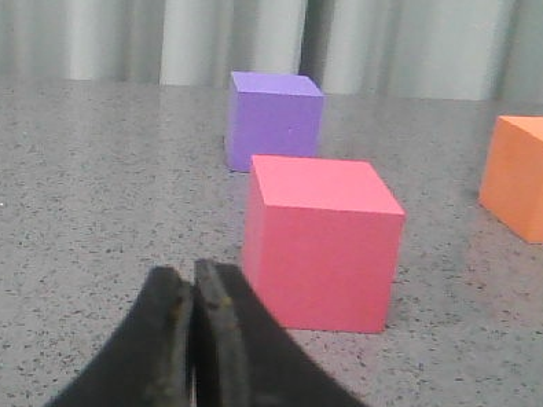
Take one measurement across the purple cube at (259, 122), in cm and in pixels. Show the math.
Real span ≈ 6.4 cm
Opposite edges: (228, 120), (319, 126)
Span in the image = √((319 − 228)² + (126 − 120)²) = 91 px
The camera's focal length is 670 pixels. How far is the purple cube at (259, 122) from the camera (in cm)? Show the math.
Distance from the camera = focal length × real span ÷ span in the image = 670 × 6.4 ÷ 91 = 47.1 cm
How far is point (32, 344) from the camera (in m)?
0.281
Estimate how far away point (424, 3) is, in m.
0.723
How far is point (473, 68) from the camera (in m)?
0.731
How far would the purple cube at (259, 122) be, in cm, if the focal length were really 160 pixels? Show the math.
Distance from the camera = focal length × real span ÷ span in the image = 160 × 6.4 ÷ 91 = 11.3 cm
